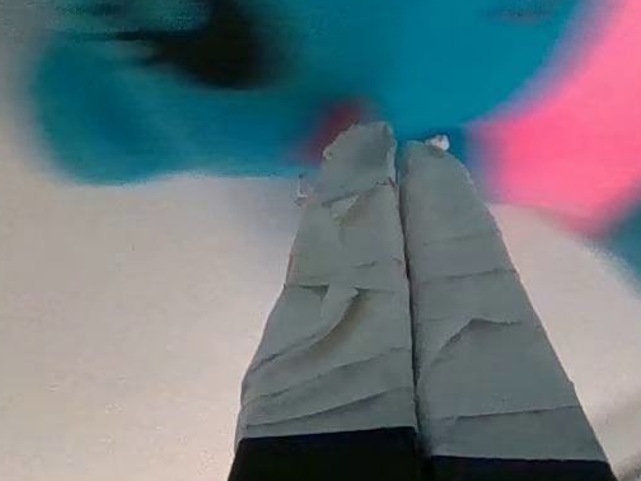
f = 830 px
> What's the camera's distance to the blue plush toy near column 410, row 28 in mm? Use a full sentence.
The camera sees the blue plush toy near column 410, row 28 at a depth of 136 millimeters.
> What's the depth to the surface at column 134, row 317 in mm? Use a full sentence.
The depth of the surface at column 134, row 317 is 202 millimeters.
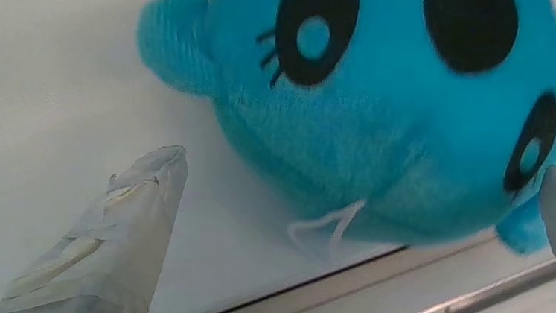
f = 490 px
> What's the camera's distance to the surface at column 490, row 33 in mm? Use a full sentence.
The camera sees the surface at column 490, row 33 at a depth of 125 millimeters.
> What's the depth to the surface at column 326, row 115 in mm? Use a full sentence.
The depth of the surface at column 326, row 115 is 127 millimeters.
